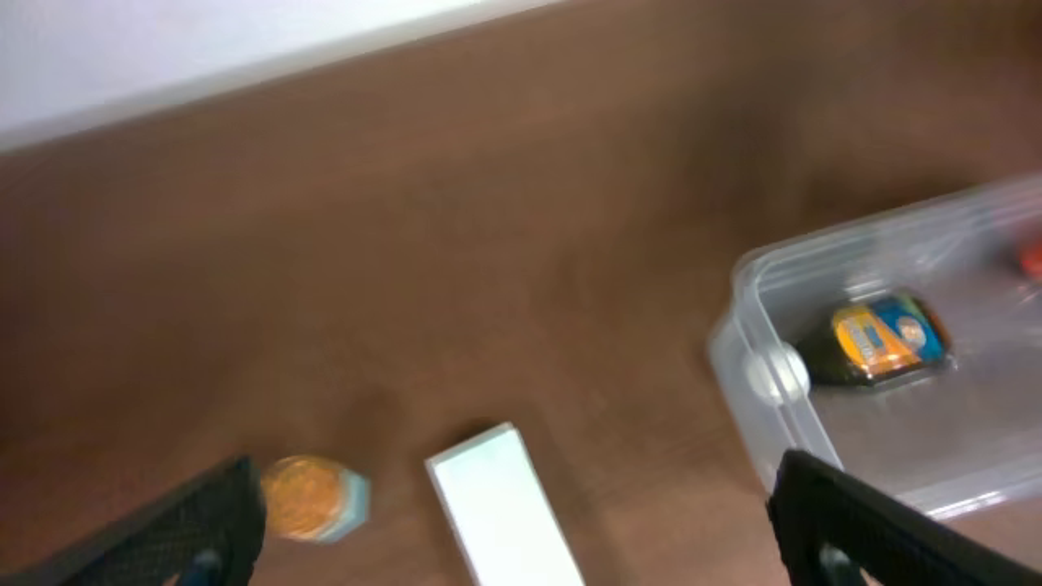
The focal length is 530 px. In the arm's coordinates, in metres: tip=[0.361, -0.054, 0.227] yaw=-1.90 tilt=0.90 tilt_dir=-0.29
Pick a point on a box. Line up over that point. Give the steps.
Box: pixel (495, 498)
Spot straight below the gripper: (537, 523)
Offset right in the image ≈ -0.022 m
Offset up in the image ≈ 0.012 m
Image right, in the arm's axes = (cos(yaw), sin(yaw)) = (cos(-1.90), sin(-1.90)) = (-0.323, -0.946)
Image up, in the arm's axes = (-sin(yaw), cos(yaw)) = (0.946, -0.323)
Move = offset right · image right + offset up · image up = -0.022 · (-0.323, -0.946) + 0.012 · (0.946, -0.323) = (0.018, 0.017) m
Target = tip + move = (0.361, -0.054) + (0.018, 0.017) = (0.379, -0.037) m
Length of the move = √(0.018² + 0.017²) = 0.025 m
Lined up before moving (within 0.02 m)? 0.025 ≥ 0.02, so no
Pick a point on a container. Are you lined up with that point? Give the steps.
Container: pixel (741, 352)
Spot straight below the gripper: (537, 523)
Offset right in the image ≈ 0.112 m
Offset up in the image ≈ 0.085 m
Image right, in the arm's axes = (cos(yaw), sin(yaw)) = (cos(-1.90), sin(-1.90)) = (-0.323, -0.946)
Image up, in the arm's axes = (-sin(yaw), cos(yaw)) = (0.946, -0.323)
Move = offset right · image right + offset up · image up = 0.112 · (-0.323, -0.946) + 0.085 · (0.946, -0.323) = (0.044, -0.133) m
Target = tip + move = (0.361, -0.054) + (0.044, -0.133) = (0.405, -0.187) m
Length of the move = √(0.044² + (-0.133)²) = 0.140 m
Lined up (within 0.02 m)? 0.140 ≥ 0.02, so no
